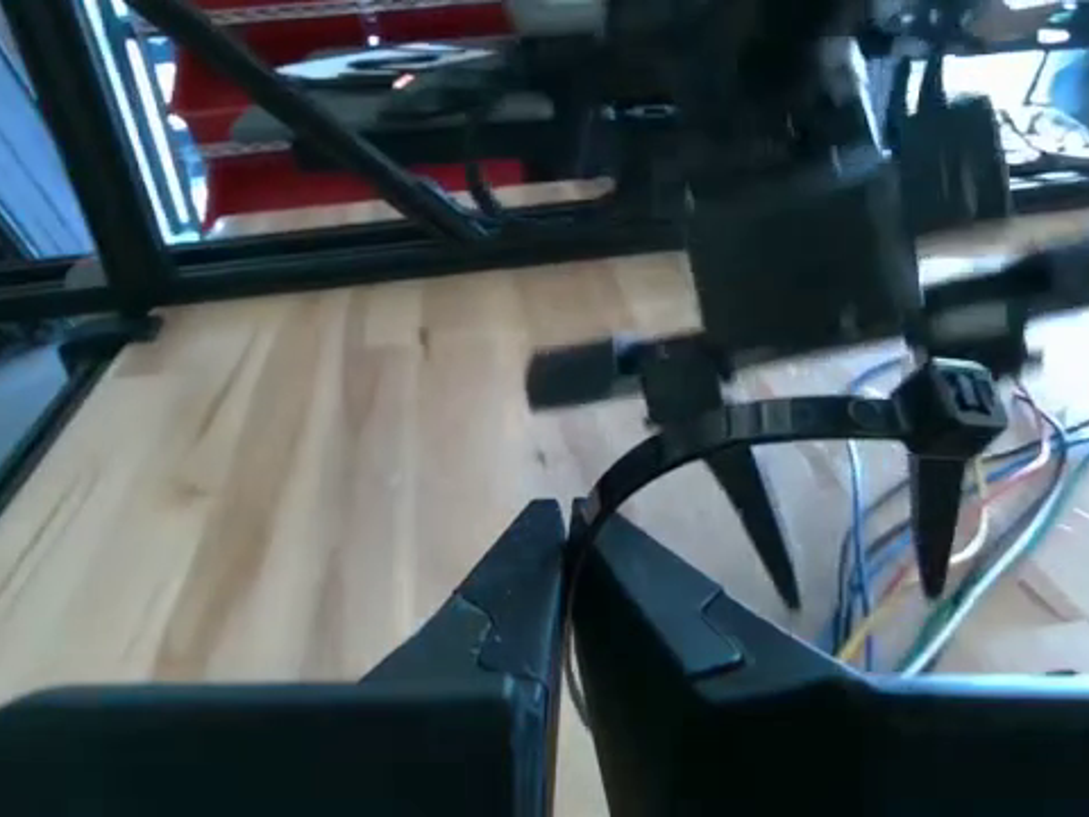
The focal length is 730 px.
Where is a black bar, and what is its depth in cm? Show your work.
Position in the image: (64, 66)
Edges: (64, 159), (124, 137)
Apparent span = √((124 - 64)² + (159 - 137)²) = 64 px
Actual span ≈ 3.9 cm
Distance = focal length × actual span / apparent span = 730 × 3.9 / 64 = 44.5 cm
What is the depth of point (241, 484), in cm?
33.1
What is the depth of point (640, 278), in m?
0.486
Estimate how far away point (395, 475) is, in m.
0.329
